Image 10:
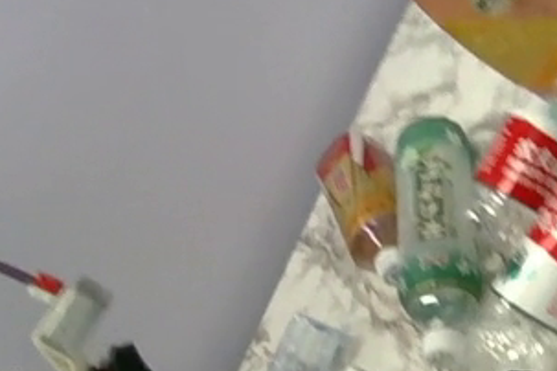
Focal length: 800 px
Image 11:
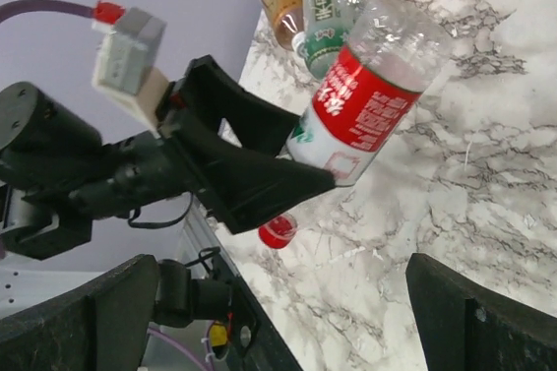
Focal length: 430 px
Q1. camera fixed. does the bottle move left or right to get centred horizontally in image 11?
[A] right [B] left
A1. B

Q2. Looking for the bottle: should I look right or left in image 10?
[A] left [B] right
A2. B

